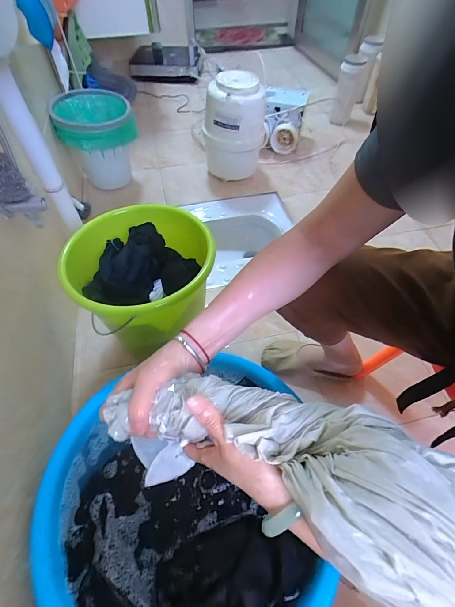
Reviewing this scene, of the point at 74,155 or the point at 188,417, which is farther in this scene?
the point at 74,155

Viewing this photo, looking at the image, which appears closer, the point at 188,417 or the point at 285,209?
the point at 188,417

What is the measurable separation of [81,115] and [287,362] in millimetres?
1025

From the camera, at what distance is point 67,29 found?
1007mm

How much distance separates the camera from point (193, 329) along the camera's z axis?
0.367 m

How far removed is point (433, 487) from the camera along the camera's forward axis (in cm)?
19.8

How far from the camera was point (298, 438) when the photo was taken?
0.277m

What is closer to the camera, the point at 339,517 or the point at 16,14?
the point at 339,517

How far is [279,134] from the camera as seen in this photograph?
1.315m

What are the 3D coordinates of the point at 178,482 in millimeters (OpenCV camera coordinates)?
(-87, 319, 542)

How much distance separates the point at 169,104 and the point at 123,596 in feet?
6.244

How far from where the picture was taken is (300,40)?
2.025 meters

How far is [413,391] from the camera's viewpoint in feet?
1.822

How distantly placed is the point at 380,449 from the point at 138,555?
464mm

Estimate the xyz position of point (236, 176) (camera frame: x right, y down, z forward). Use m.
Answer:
(0.035, -0.520, 1.242)

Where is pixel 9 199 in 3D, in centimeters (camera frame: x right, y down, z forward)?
(-42.6, -20.4, 59.5)

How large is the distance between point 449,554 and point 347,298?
31.3 cm

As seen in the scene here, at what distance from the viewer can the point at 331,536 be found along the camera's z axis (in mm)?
199

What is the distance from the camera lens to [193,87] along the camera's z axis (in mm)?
1759

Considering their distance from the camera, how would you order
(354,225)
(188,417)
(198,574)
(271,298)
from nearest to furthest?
(188,417) < (354,225) < (271,298) < (198,574)

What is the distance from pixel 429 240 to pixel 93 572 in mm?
855

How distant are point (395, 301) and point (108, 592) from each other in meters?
0.610

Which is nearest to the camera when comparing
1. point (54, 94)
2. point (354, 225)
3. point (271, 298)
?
point (354, 225)
